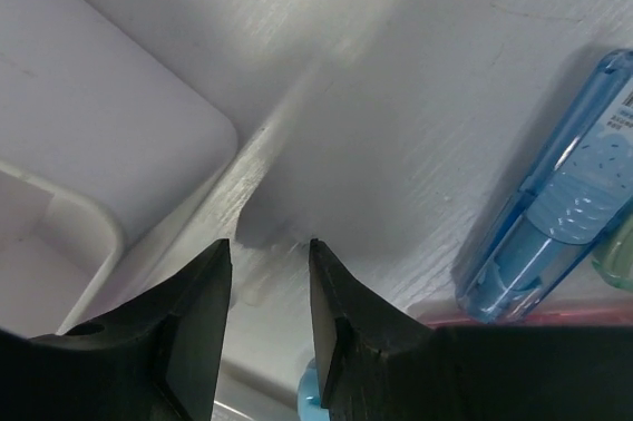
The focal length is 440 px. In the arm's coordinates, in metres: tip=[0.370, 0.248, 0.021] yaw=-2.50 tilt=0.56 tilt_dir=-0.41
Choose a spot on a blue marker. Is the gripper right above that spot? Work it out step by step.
Blue marker: pixel (574, 194)
Going straight down, the gripper lands at: (273, 246)
Gap right in the image ~ 0.084 m
Gap up in the image ~ 0.034 m
Image right, in the arm's axes = (cos(yaw), sin(yaw)) = (cos(-2.50), sin(-2.50)) = (-0.801, -0.598)
Image up, in the arm's axes = (-sin(yaw), cos(yaw)) = (0.598, -0.801)
Move = gap right * image right + gap up * image up = 0.084 * (-0.801, -0.598) + 0.034 * (0.598, -0.801) = (-0.047, -0.077) m
Target = tip + move = (0.370, 0.248) + (-0.047, -0.077) = (0.323, 0.171) m
Distance to move = sqrt((-0.047)**2 + (-0.077)**2) = 0.090 m
Lined up (within 0.02 m)? 0.090 >= 0.02, so no
